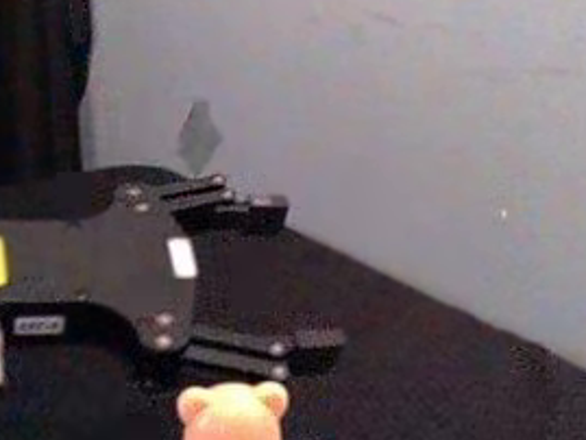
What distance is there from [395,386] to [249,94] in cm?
32.2

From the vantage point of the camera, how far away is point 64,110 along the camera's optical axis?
94.0cm

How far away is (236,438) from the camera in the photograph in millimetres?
137

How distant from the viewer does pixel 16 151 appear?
0.920 m

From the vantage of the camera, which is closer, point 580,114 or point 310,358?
point 310,358

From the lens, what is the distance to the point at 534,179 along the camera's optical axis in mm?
540

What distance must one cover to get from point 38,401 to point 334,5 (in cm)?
35.5

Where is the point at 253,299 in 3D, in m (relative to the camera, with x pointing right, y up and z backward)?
(-0.028, -0.055, -0.598)

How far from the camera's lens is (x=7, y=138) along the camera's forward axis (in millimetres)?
925

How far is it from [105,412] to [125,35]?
509 mm

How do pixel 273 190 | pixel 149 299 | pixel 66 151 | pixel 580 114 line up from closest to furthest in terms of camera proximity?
pixel 149 299 → pixel 580 114 → pixel 273 190 → pixel 66 151

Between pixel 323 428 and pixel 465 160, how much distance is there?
0.694 feet

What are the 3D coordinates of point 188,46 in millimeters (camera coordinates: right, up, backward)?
(-97, 160, -786)

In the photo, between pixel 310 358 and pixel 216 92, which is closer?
pixel 310 358

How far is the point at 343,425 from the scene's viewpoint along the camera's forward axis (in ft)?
1.524

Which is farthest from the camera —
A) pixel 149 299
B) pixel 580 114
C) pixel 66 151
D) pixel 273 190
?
pixel 66 151

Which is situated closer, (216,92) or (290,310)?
(290,310)

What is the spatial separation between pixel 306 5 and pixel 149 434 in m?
0.360

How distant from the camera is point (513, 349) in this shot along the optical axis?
54.8 cm

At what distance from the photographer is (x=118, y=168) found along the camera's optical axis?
85.7cm

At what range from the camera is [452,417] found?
47.7 cm

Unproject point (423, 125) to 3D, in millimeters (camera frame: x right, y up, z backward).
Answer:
(87, 65, -596)

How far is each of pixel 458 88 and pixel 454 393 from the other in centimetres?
19.5
